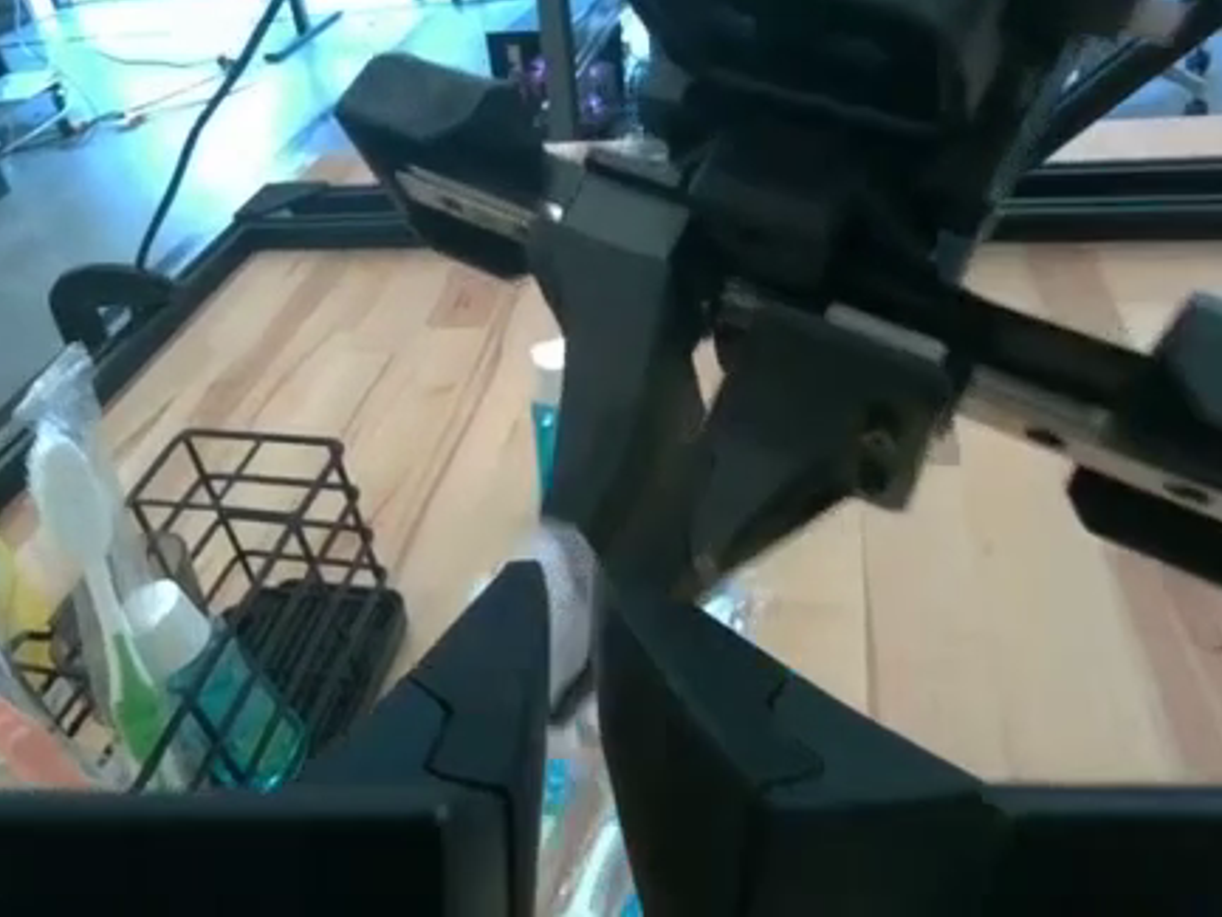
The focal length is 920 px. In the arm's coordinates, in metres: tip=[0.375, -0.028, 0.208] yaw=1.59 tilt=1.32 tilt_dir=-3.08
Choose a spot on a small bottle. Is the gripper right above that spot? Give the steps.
Small bottle: at (249, 757)
Where the gripper would land: below the picture
Offset right in the picture ≈ -0.117 m
Offset up in the picture ≈ 0.106 m
Picture right, in the arm's axes = (cos(yaw), sin(yaw)) = (cos(1.59), sin(1.59)) = (-0.019, 1.000)
Picture up, in the arm's axes = (-sin(yaw), cos(yaw)) = (-1.000, -0.019)
Move = offset right × picture right + offset up × picture up = -0.117 × (-0.019, 1.000) + 0.106 × (-1.000, -0.019) = (-0.104, -0.119) m
New position = tip + move = (0.375, -0.028) + (-0.104, -0.119) = (0.271, -0.147) m
Length of the move = √((-0.104)² + (-0.119)²) = 0.158 m
Lined up (within 0.02 m)? 0.158 ≥ 0.02, so no
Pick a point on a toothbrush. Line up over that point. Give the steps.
Toothbrush: at (74, 503)
Where the gripper would land: below the picture
Offset right in the picture ≈ -0.111 m
Offset up in the picture ≈ 0.077 m
Picture right, in the arm's axes = (cos(yaw), sin(yaw)) = (cos(1.59), sin(1.59)) = (-0.019, 1.000)
Picture up, in the arm's axes = (-sin(yaw), cos(yaw)) = (-1.000, -0.019)
Move = offset right × picture right + offset up × picture up = -0.111 × (-0.019, 1.000) + 0.077 × (-1.000, -0.019) = (-0.075, -0.112) m
New position = tip + move = (0.375, -0.028) + (-0.075, -0.112) = (0.300, -0.140) m
Length of the move = √((-0.075)² + (-0.112)²) = 0.135 m
Already lined up (within 0.02 m)? 0.135 ≥ 0.02, so no
